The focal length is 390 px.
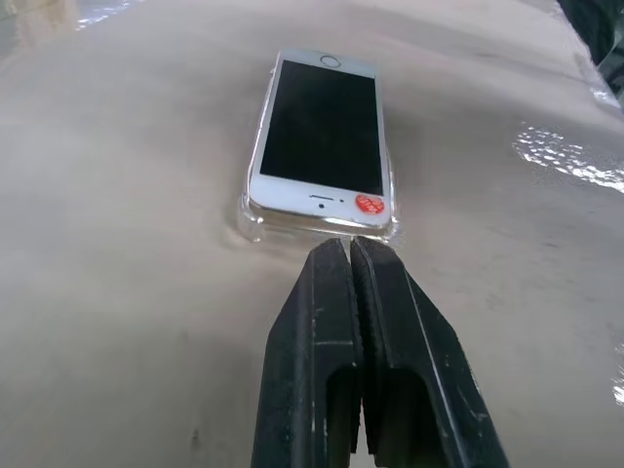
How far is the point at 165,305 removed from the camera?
0.105 m

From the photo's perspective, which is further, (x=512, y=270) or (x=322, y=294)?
(x=512, y=270)

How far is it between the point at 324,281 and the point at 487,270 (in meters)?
0.091

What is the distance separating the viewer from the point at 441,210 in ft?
0.521

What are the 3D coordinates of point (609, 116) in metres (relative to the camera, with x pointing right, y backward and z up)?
(0.207, -0.263, 0.083)

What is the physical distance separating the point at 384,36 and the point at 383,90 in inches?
3.37

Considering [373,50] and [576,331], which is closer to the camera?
[576,331]

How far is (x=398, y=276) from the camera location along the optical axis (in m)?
0.072

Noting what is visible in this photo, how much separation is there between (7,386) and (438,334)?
95 millimetres

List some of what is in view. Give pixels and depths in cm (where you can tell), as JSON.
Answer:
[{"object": "small red sticker", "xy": [370, 204], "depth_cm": 13.9}, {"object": "thin clear plastic phone case", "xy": [255, 220]}]

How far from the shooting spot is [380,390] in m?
0.059

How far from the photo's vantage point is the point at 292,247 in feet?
0.432

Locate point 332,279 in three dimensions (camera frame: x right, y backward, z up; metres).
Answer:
(0.004, -0.073, -0.008)

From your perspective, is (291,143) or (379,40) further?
(379,40)

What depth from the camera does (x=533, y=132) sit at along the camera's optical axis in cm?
22.5

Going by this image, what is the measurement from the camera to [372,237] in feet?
0.438

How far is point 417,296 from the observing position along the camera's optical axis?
0.068 metres

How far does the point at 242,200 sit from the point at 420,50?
21.3 cm
